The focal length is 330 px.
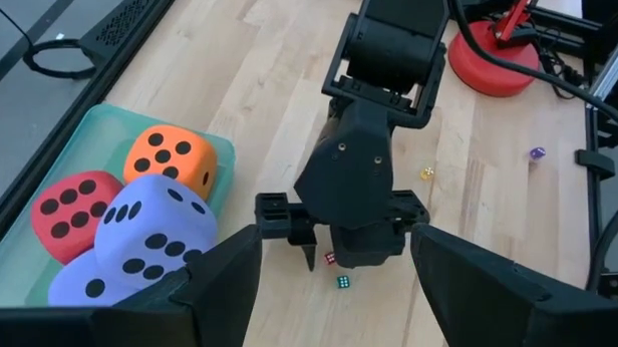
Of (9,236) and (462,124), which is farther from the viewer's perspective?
(462,124)

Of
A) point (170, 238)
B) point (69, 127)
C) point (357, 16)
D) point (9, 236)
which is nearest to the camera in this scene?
point (357, 16)

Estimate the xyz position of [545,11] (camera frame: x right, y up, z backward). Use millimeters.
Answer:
(445, 305, -612)

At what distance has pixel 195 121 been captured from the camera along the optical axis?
468 mm

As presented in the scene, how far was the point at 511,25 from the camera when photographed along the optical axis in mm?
499

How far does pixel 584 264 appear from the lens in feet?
1.438

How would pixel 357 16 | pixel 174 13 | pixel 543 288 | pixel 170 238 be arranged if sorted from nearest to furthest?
pixel 543 288, pixel 357 16, pixel 170 238, pixel 174 13

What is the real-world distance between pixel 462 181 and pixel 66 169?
1.775 feet

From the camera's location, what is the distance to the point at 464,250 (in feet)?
0.268

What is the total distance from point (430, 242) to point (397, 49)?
18.0 cm

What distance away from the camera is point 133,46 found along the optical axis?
0.497 meters

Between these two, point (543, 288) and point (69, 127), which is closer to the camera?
point (543, 288)

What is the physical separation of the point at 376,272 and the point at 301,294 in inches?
3.87

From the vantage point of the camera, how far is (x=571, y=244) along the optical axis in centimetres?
44.9

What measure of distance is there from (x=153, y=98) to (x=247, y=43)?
0.174m

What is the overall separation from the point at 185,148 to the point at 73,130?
19.3 cm

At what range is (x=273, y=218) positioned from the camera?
313 millimetres

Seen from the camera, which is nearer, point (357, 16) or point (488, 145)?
point (357, 16)

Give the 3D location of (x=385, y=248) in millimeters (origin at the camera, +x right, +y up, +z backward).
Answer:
(64, -63, -271)

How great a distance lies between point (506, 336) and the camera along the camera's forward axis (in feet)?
0.208

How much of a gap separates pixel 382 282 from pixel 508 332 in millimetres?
360

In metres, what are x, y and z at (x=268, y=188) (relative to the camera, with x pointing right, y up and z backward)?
(-0.055, -0.020, -0.439)

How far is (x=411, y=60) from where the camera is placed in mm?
234
